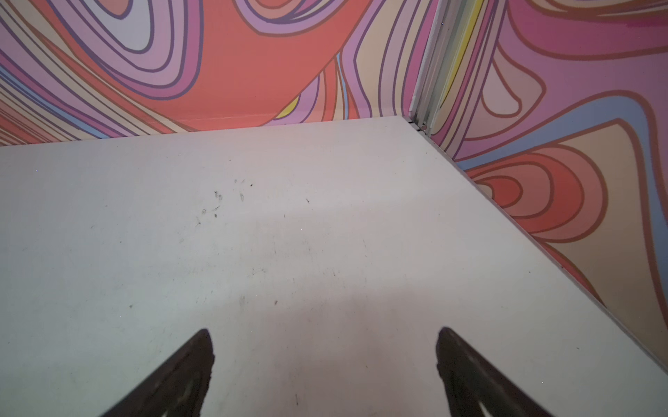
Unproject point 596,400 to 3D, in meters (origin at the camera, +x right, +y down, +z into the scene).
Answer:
(0.167, 0.109, 0.142)

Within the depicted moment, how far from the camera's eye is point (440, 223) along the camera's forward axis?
0.791 ft

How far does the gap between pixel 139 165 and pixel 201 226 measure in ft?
0.49

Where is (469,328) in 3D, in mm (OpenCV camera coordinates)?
(108, 82, 169)

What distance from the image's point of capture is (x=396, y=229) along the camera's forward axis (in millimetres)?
234

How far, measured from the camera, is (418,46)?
0.39 m

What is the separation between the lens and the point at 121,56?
32.5cm

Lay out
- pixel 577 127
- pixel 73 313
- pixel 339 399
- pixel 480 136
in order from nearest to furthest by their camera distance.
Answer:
pixel 339 399, pixel 73 313, pixel 577 127, pixel 480 136

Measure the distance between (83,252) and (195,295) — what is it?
0.12 meters

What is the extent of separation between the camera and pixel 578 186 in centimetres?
23.8

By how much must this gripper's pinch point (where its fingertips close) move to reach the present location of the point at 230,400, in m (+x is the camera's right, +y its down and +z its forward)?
(-0.052, 0.057, 0.044)

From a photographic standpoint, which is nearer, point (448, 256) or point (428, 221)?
point (448, 256)

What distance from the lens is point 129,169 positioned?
0.29 meters

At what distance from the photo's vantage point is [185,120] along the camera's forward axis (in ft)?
1.27

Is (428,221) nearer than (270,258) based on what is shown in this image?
No

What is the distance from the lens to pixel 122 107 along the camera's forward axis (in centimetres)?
35.9

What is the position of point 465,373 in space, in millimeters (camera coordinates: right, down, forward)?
(47, 50, 75)

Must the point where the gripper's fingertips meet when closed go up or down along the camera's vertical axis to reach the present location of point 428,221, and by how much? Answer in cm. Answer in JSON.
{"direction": "up", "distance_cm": 3.7}

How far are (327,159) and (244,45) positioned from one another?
0.20 metres

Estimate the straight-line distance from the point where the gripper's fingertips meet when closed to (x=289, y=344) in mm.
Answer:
78

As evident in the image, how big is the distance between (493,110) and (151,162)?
0.46m

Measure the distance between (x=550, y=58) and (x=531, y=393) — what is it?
0.30 meters

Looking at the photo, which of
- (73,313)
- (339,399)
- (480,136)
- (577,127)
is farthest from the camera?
(480,136)

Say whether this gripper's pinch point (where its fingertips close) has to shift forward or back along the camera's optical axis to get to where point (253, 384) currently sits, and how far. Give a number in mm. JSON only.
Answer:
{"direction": "forward", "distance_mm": 49}

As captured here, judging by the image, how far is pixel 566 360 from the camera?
0.16 meters

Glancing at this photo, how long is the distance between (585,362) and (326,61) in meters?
0.42

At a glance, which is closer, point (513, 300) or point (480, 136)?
point (513, 300)
